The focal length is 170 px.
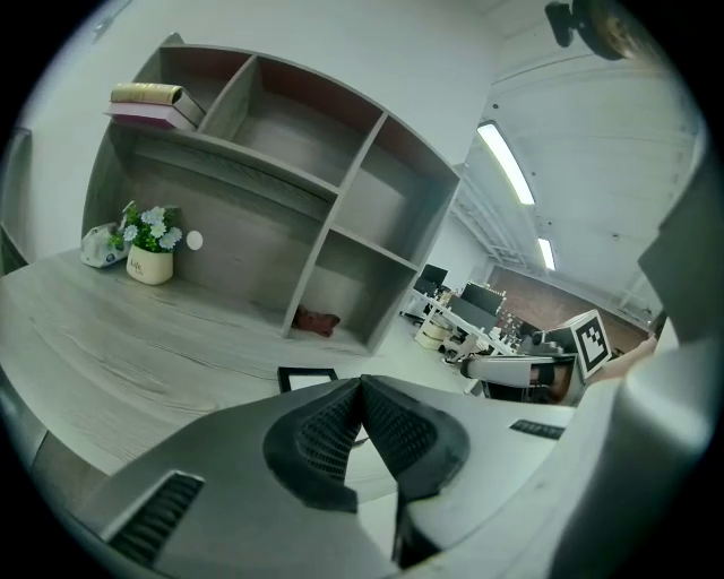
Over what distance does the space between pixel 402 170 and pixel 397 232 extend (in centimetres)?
19.2

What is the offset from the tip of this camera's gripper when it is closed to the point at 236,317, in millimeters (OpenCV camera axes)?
(-305, 15, 237)

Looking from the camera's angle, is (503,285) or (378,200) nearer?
(378,200)

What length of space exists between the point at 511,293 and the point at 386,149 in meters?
5.767

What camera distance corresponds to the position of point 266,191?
35.0cm

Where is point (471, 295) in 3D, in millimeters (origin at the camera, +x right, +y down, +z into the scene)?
(1638, 112, 2334)

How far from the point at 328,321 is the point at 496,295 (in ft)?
8.120

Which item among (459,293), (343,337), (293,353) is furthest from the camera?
(459,293)

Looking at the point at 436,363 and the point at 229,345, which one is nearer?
the point at 229,345

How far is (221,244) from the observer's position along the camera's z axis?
36.1 centimetres

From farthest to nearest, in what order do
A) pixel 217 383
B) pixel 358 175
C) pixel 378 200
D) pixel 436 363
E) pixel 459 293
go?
pixel 459 293
pixel 436 363
pixel 378 200
pixel 358 175
pixel 217 383

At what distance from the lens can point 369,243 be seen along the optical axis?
359mm

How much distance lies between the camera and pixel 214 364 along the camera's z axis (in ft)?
0.698

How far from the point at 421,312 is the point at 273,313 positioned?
13.232 ft

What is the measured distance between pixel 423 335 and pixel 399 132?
116.95 inches

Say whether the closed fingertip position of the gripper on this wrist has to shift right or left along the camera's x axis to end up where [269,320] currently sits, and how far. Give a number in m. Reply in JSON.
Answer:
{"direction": "left", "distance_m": 0.248}

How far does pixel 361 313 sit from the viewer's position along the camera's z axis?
1.891ft

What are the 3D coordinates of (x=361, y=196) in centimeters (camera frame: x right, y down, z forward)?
(-0.4, -25.5, 43.7)

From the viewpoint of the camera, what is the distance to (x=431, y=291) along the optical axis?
3.008 meters

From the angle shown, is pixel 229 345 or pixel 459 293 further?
pixel 459 293

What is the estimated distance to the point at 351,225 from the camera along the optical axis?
0.457 metres

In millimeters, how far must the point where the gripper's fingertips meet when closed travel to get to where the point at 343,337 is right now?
412

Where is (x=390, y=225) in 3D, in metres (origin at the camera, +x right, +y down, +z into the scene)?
(0.085, -0.191, 0.497)

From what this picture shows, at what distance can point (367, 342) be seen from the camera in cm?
52.7

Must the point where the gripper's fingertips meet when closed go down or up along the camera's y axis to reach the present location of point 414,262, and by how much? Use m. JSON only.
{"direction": "up", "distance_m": 0.123}

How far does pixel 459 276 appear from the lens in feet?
14.140

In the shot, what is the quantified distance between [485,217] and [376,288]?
3773 millimetres
